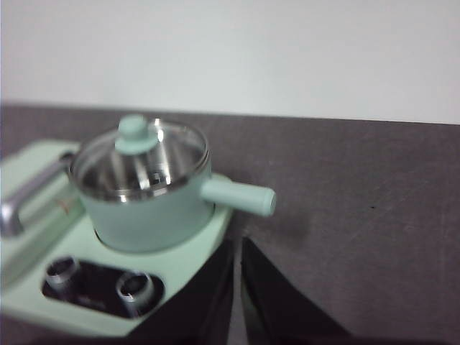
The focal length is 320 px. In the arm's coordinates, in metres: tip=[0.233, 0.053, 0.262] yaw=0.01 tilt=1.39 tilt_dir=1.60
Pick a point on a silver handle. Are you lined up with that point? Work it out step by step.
Silver handle: pixel (11, 226)
Going straight down, the gripper lands: below the image
Gap right in the image: about -0.249 m
Gap up in the image: about 0.174 m
Image right, in the arm's axes = (cos(yaw), sin(yaw)) = (cos(0.01), sin(0.01)) = (1.000, 0.010)
Image up, in the arm's axes = (-sin(yaw), cos(yaw)) = (-0.010, 1.000)
Move = gap right * image right + gap up * image up = -0.249 * (1.000, 0.010) + 0.174 * (-0.010, 1.000) = (-0.251, 0.172) m
New position = tip + move = (0.233, 0.053) + (-0.251, 0.172) = (-0.018, 0.225) m
Length of the move = sqrt((-0.251)^2 + 0.172^2) = 0.304 m
Lined up (within 0.02 m)? 0.304 >= 0.02, so no
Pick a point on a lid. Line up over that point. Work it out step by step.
Lid: pixel (139, 161)
Going straight down, the gripper lands: below the image
Gap right in the image: about -0.116 m
Gap up in the image: about 0.228 m
Image right, in the arm's axes = (cos(yaw), sin(yaw)) = (cos(0.01), sin(0.01)) = (1.000, 0.010)
Image up, in the arm's axes = (-sin(yaw), cos(yaw)) = (-0.010, 1.000)
Move = gap right * image right + gap up * image up = -0.116 * (1.000, 0.010) + 0.228 * (-0.010, 1.000) = (-0.118, 0.227) m
New position = tip + move = (0.233, 0.053) + (-0.118, 0.227) = (0.115, 0.280) m
Length of the move = sqrt((-0.118)^2 + 0.227^2) = 0.256 m
Lined up to begin with (within 0.02 m)? 0.256 >= 0.02, so no
